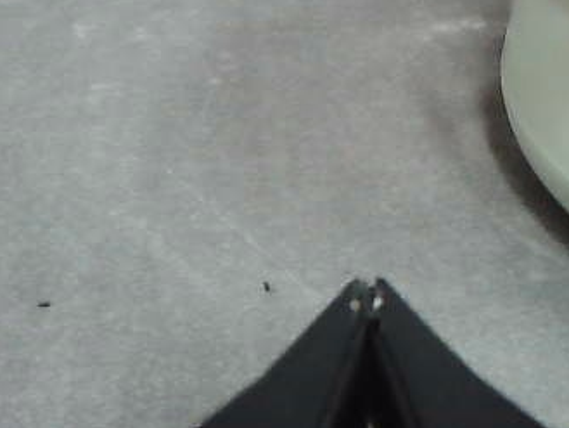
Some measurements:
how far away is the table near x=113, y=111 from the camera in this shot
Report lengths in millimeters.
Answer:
357 mm
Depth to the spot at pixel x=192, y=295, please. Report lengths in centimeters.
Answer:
27.3 cm
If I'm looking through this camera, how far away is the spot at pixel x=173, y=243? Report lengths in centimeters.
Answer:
29.1 cm
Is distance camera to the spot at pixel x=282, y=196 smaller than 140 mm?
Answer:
No
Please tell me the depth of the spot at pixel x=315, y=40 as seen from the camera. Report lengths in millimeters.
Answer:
403 mm
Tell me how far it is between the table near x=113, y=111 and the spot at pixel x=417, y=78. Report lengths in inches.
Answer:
5.6 in
